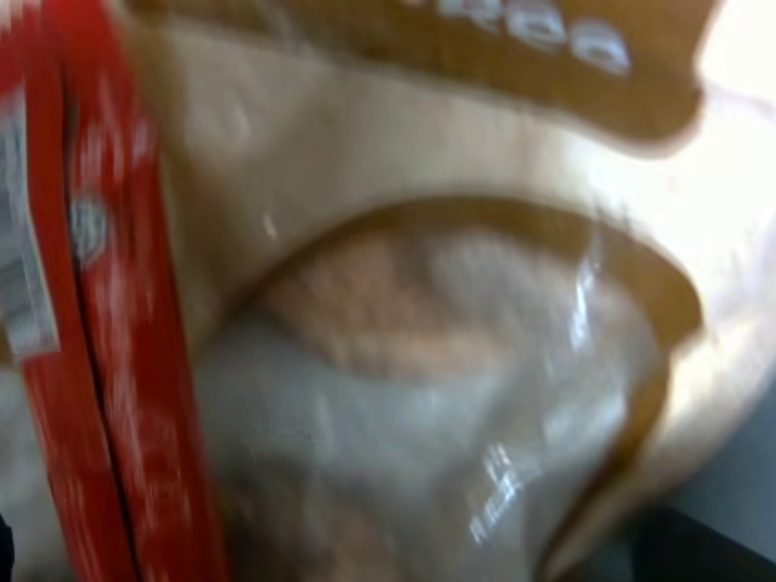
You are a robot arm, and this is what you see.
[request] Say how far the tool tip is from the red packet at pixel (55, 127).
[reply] Approx. 7.1 centimetres
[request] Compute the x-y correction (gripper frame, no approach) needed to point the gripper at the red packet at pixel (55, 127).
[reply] Left 3.2 centimetres, up 6.2 centimetres
